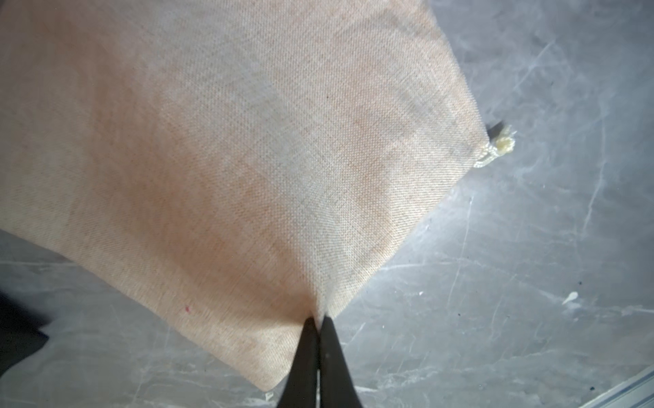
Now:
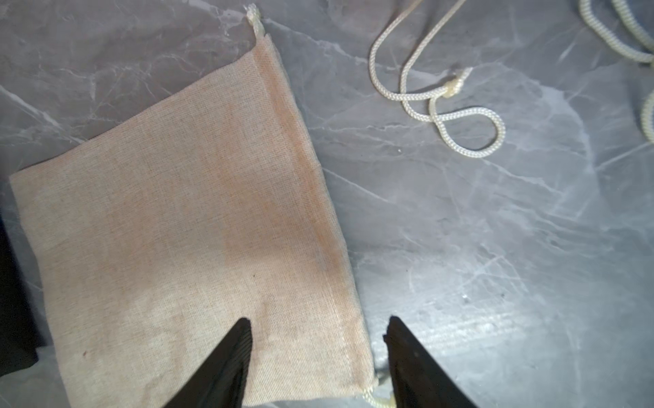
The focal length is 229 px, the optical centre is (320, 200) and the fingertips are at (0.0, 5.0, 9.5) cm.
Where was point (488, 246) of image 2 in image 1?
[541, 34]
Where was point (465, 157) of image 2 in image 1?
out of view
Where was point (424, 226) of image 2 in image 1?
[481, 27]
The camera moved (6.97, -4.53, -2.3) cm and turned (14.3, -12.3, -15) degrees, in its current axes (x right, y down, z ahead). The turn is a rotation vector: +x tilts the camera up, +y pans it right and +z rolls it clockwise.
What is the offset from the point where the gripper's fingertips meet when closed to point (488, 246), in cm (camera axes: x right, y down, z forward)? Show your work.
Match in image 1: (541, 34)
Lens distortion: small
Without the rotation = (541, 34) rotated by (-14.3, 12.3, 15) degrees = (660, 150)
Shift in x = 660 − 488 = 172 px
Pixels from centre = 660 − 320 = 340 px
Depth = (focal length × move right − pixels from centre × move ahead) ÷ shift = (229 × 6.97 − 340 × (-2.3)) ÷ 172 = (1596.13 − (-782)) ÷ 172 = 2378.13 ÷ 172 = 13.8 cm
Right of the camera ≈ 10.2 cm
Down from the camera ≈ 2.6 cm
Offset = (right, down, depth) − fingertips = (10.2, 2.6, 13.8) − (0.0, 5.0, 9.5) = (10.2, -2.4, 4.3) cm
Between the fingers? no
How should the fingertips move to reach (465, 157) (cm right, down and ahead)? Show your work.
Match in image 1: out of view, so can't triangulate
Depth ≈ 14.0 cm
Right of the camera = (x − centre x) × depth ÷ focal length = (465 − 320) × 14.0 ÷ 229 = 8.9 cm
Down from the camera = (y − centre y) × depth ÷ focal length = (157 − 200) × 14.0 ÷ 229 = -2.6 cm
Offset = (right, down, depth) − fingertips = (8.9, -2.6, 14.0) − (0.0, 5.0, 9.5) = (8.9, -7.6, 4.5) cm
Between the fingers? no
